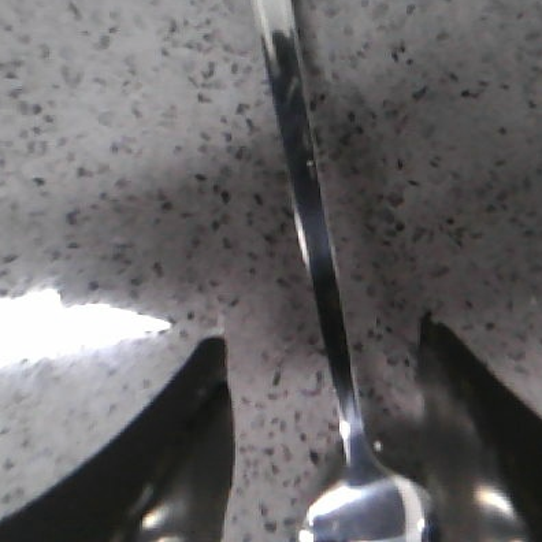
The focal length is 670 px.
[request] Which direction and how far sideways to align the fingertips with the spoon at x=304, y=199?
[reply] 0.005 m left
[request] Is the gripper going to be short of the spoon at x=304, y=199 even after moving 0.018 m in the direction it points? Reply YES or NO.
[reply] YES
